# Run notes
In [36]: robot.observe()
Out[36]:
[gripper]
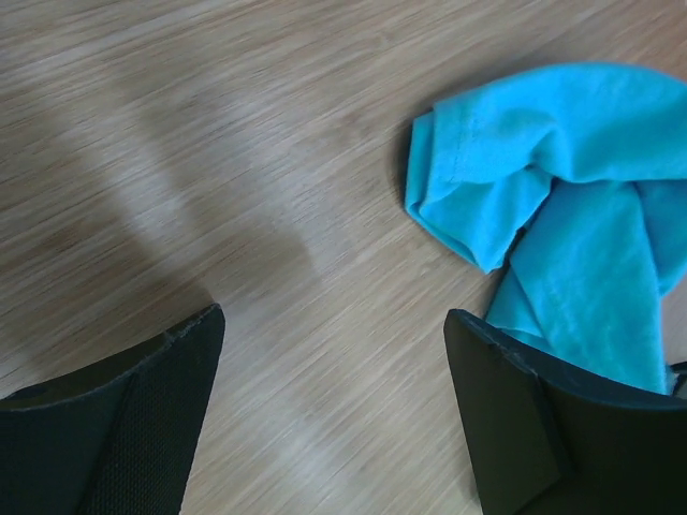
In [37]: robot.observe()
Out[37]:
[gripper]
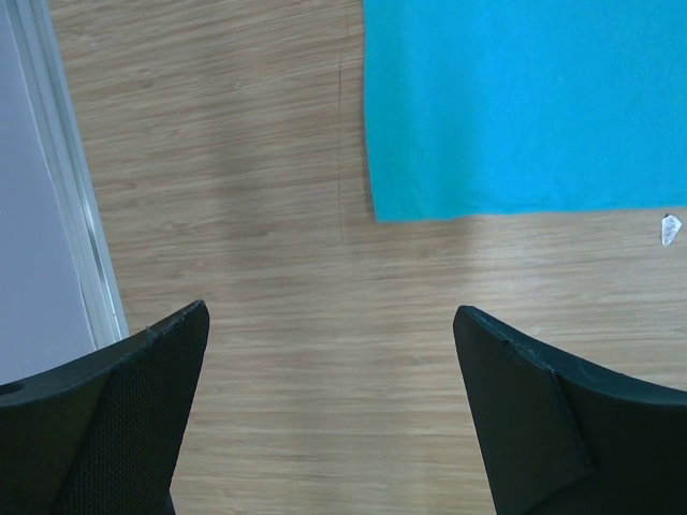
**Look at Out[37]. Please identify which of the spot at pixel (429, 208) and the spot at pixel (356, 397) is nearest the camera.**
the spot at pixel (429, 208)

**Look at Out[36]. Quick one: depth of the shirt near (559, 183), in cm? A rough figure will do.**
approx. 24 cm

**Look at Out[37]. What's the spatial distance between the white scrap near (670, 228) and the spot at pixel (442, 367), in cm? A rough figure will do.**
approx. 14 cm

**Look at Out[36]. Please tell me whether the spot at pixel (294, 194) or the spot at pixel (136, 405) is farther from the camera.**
the spot at pixel (294, 194)

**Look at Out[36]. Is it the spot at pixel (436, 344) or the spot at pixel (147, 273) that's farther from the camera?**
the spot at pixel (436, 344)

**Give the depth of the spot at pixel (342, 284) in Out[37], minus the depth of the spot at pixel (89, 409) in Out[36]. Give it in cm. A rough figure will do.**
20 cm

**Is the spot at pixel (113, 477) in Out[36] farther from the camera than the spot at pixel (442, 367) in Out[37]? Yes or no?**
no

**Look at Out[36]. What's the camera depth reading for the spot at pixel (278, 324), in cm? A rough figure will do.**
approx. 17 cm

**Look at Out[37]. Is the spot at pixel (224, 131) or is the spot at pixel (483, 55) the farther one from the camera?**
the spot at pixel (224, 131)

